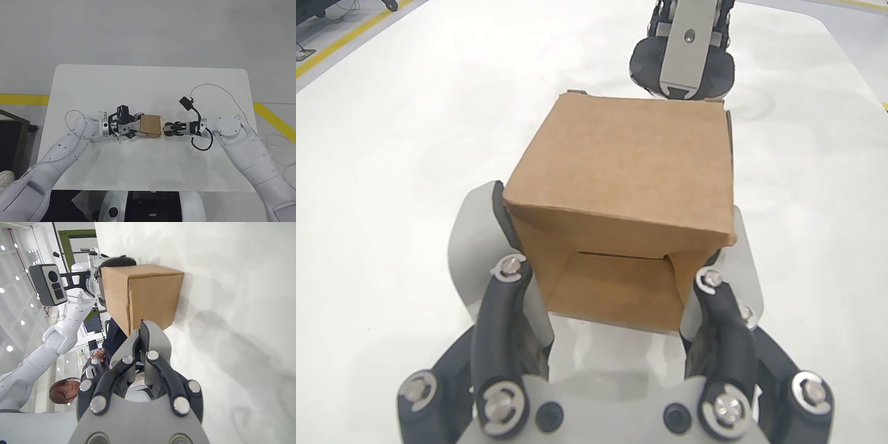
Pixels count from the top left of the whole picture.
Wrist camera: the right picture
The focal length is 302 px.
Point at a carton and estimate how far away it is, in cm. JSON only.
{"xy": [628, 165], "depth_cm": 11.0}
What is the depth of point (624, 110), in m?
0.139
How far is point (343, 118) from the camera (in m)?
0.249
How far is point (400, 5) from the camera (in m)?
1.943
